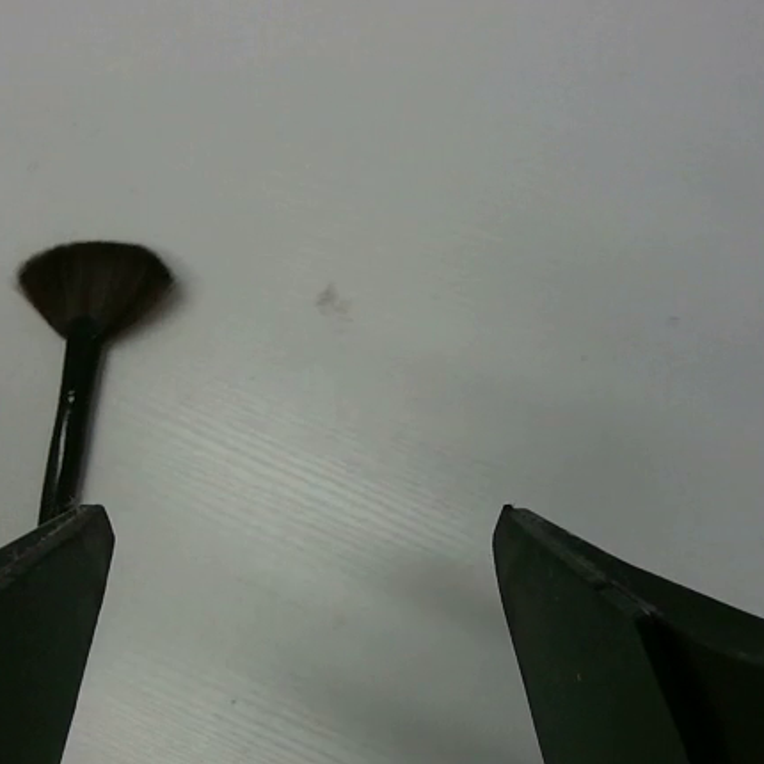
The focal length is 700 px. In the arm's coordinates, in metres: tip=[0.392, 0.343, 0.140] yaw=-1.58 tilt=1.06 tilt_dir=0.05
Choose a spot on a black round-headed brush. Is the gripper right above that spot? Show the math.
Black round-headed brush: pixel (93, 288)
Spot straight below the gripper: (342, 542)
Error right in the image ≈ -0.107 m
Error up in the image ≈ 0.112 m
Image right, in the arm's axes = (cos(yaw), sin(yaw)) = (cos(-1.58), sin(-1.58)) = (-0.009, -1.000)
Image up, in the arm's axes = (-sin(yaw), cos(yaw)) = (1.000, -0.009)
Move = error right · image right + error up · image up = -0.107 · (-0.009, -1.000) + 0.112 · (1.000, -0.009) = (0.113, 0.106) m
Goal = tip + move = (0.392, 0.343) + (0.113, 0.106) = (0.505, 0.449) m
Length of the move = √(0.113² + 0.106²) = 0.155 m
Lined up (within 0.02 m)? 0.155 ≥ 0.02, so no
